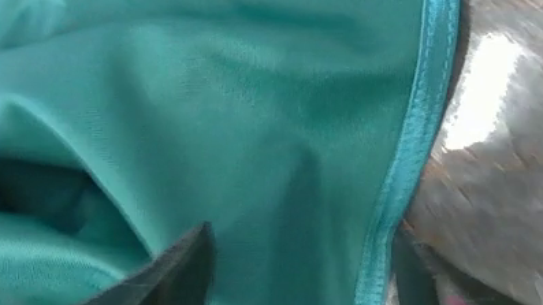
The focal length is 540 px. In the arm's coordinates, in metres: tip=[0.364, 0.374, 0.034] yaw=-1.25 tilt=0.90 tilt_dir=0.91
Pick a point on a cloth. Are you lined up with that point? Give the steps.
Cloth: pixel (285, 151)
Going straight down, the gripper lands at: (316, 233)
Gap right in the picture ≈ -0.009 m
Gap up in the picture ≈ 0.024 m
Picture right, in the arm's axes = (cos(yaw), sin(yaw)) = (cos(-1.25), sin(-1.25)) = (0.315, -0.949)
Picture up, in the arm's axes = (-sin(yaw), cos(yaw)) = (0.949, 0.315)
Move = gap right × picture right + gap up × picture up = -0.009 × (0.315, -0.949) + 0.024 × (0.949, 0.315) = (0.020, 0.016) m
Target = tip + move = (0.364, 0.374) + (0.020, 0.016) = (0.384, 0.390) m
Distance to move = √(0.020² + 0.016²) = 0.026 m
Lined up (within 0.02 m)? 0.026 ≥ 0.02, so no
